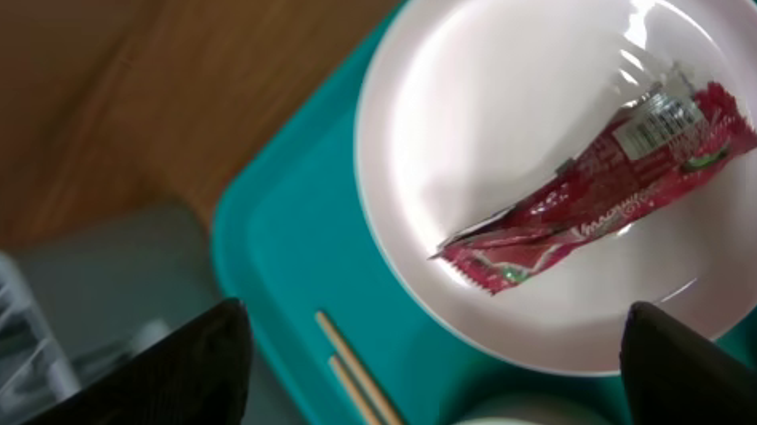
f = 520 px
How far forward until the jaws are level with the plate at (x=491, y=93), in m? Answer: 0.16
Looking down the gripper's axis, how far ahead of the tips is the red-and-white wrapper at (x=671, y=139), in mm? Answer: 105
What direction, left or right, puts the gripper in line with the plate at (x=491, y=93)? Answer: right
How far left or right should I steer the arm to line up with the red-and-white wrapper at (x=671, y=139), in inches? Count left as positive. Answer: -3
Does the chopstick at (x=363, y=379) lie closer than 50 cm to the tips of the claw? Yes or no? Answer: Yes.
